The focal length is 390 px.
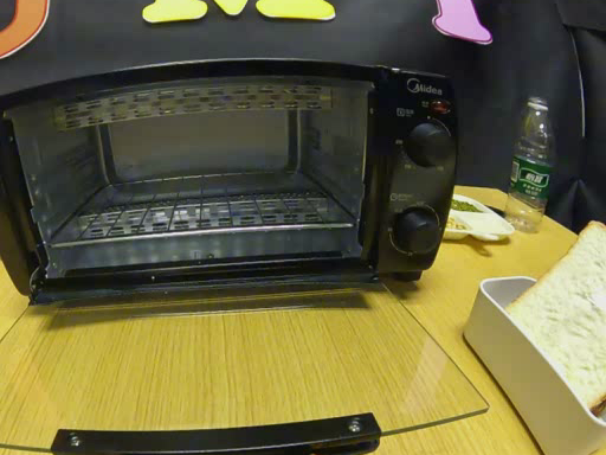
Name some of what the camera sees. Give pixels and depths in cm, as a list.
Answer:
- electric oven [227,173]: 44.5 cm
- tray [535,382]: 17.2 cm

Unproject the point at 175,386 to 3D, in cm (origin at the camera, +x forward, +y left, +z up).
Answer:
(18.8, 7.1, -10.3)

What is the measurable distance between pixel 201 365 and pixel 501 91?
881mm

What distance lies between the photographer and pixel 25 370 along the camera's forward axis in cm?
18.1

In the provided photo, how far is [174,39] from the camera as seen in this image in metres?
0.553

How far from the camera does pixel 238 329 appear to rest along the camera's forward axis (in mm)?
247

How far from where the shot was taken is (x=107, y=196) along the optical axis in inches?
14.68

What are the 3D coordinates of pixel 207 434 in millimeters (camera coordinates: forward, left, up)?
(125, 35, -93)

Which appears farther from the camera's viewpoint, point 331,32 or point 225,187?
point 331,32

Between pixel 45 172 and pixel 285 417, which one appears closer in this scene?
pixel 285 417

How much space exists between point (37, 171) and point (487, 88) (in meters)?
0.846

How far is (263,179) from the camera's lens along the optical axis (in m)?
0.440

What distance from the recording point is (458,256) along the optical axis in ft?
1.254

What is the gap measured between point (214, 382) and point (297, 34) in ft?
2.129

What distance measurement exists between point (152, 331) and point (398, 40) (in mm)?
717

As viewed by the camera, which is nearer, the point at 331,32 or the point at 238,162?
the point at 238,162

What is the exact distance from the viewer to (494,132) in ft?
2.511

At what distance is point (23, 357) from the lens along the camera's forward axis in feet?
0.632
